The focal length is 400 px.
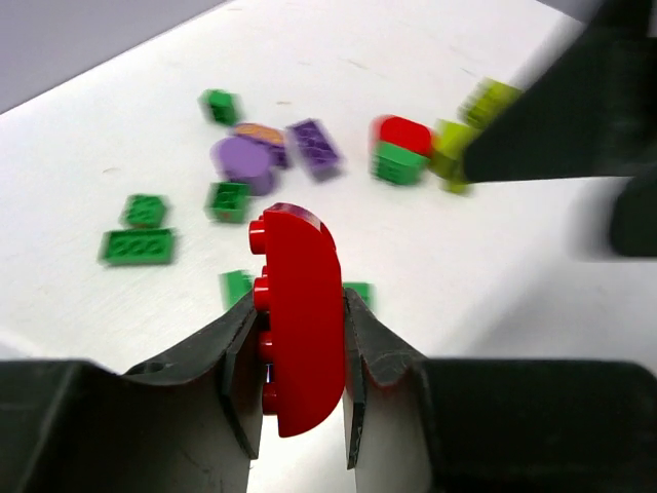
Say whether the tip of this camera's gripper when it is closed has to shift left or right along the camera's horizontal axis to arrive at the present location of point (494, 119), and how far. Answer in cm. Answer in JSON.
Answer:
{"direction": "right", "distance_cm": 7.0}

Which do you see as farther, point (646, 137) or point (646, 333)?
point (646, 333)

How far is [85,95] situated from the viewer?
0.489m

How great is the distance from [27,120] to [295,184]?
33.7 cm

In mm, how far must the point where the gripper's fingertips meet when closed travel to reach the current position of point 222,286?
232

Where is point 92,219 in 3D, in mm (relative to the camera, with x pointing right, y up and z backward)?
(-230, 31, -403)

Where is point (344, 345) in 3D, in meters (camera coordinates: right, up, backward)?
(0.007, -0.027, -0.112)

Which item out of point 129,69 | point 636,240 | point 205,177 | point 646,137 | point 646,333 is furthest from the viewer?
point 129,69

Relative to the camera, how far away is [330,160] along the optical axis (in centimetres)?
40.2

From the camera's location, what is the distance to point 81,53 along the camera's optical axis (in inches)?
19.56

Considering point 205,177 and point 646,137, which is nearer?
point 646,137

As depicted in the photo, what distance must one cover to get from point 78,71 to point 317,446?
0.526 meters

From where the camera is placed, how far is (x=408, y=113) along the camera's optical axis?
0.460 m

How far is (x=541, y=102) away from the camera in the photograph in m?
0.147

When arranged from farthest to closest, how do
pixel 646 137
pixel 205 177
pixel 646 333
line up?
1. pixel 205 177
2. pixel 646 333
3. pixel 646 137

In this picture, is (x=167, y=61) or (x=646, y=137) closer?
(x=646, y=137)

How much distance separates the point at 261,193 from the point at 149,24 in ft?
1.036

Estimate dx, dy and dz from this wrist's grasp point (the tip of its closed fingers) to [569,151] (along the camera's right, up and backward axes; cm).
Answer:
(10.0, 5.4, -0.2)

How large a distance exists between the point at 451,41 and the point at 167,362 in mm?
565

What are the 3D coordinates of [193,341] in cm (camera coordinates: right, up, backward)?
(-2.9, -2.1, -9.1)

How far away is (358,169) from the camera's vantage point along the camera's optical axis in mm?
424

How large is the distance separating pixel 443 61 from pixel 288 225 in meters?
0.483

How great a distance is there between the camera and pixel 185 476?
0.065 metres

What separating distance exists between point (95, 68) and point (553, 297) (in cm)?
58.7

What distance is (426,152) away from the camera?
0.398 m

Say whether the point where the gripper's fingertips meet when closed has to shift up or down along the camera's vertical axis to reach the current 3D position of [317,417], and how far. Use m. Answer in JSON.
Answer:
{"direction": "down", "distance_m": 0.033}

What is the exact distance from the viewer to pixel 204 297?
0.361 metres
